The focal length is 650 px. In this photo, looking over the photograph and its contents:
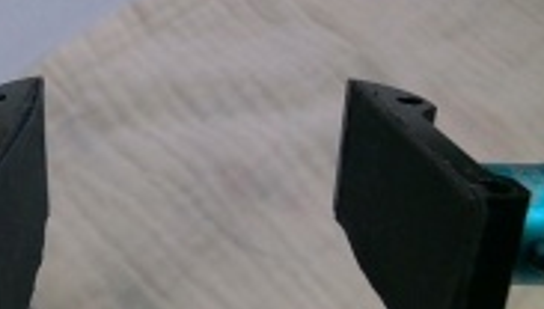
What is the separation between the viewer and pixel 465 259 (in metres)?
0.081

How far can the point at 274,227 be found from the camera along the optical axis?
0.203m

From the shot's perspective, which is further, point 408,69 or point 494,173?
point 408,69

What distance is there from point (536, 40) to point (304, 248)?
15.6 centimetres

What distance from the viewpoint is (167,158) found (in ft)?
0.655

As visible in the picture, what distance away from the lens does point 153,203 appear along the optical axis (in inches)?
7.51

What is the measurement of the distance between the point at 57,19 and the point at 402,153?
151 millimetres

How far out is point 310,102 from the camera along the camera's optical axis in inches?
9.11

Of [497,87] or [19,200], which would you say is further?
[497,87]

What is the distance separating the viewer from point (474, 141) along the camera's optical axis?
250mm

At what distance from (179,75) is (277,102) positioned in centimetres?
3.5

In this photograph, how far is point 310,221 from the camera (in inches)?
8.21

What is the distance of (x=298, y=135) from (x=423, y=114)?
0.399 feet

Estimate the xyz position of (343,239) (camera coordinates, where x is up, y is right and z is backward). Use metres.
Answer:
(-0.025, 0.020, -0.210)

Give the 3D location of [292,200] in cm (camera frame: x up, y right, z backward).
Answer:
(-1.4, 0.5, -20.9)

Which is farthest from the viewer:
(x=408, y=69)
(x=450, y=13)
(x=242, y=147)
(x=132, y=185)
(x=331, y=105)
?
(x=450, y=13)

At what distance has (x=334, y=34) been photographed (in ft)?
0.824
